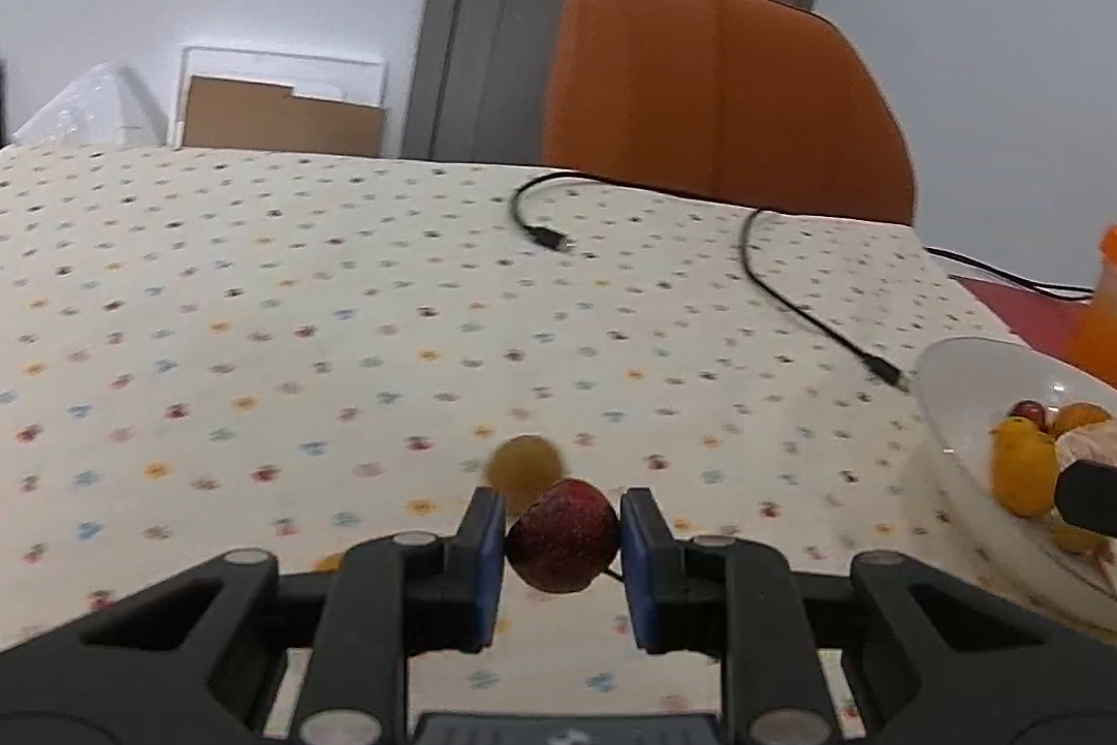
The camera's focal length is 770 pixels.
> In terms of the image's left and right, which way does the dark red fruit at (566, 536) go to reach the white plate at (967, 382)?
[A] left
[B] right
B
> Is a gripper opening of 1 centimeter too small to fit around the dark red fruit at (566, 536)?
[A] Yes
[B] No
A
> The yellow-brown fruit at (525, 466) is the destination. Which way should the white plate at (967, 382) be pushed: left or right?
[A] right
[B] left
B
